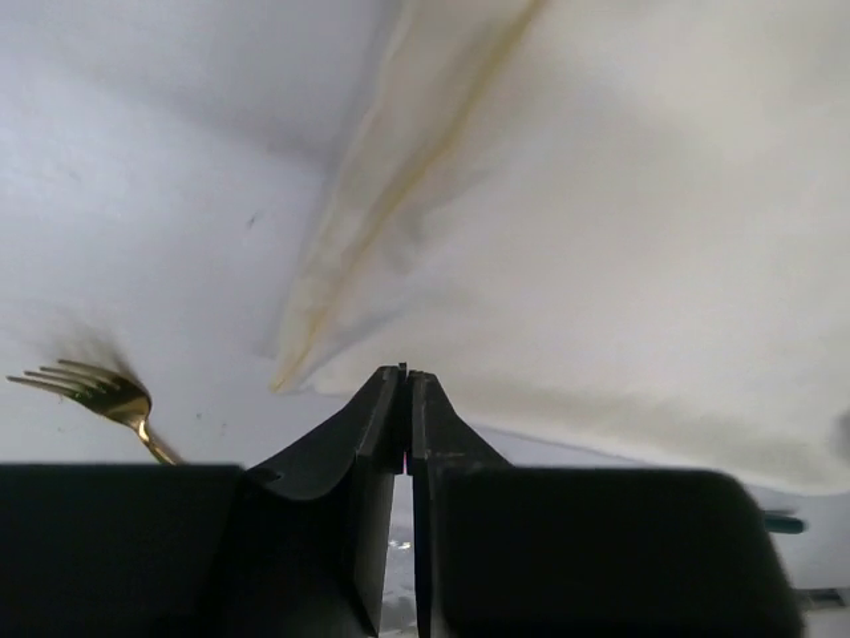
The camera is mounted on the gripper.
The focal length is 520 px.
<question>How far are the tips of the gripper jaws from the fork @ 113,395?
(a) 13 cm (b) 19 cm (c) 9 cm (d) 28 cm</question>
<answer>(a)</answer>
